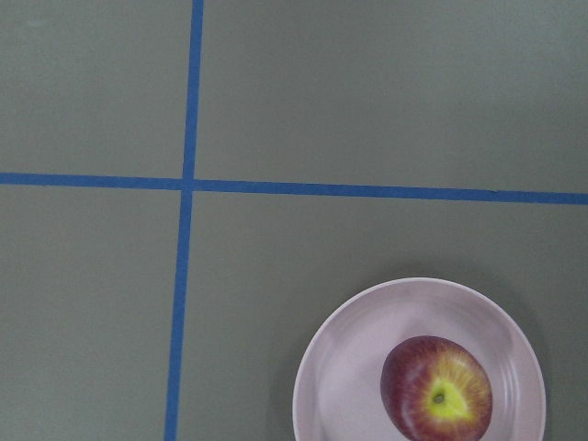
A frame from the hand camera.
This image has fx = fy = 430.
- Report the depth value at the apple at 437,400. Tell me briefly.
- It's about 29.1 centimetres away.
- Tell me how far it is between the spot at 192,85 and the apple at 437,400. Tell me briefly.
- 32.1 centimetres
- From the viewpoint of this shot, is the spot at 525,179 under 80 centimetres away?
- yep
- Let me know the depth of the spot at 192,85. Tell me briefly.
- Around 38.1 centimetres.
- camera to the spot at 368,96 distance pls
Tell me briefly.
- The spot at 368,96 sits about 38.3 centimetres away.
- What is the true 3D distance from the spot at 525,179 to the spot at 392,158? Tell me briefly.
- approx 11.9 centimetres
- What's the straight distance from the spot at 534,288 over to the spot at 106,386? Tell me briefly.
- Looks like 37.6 centimetres.
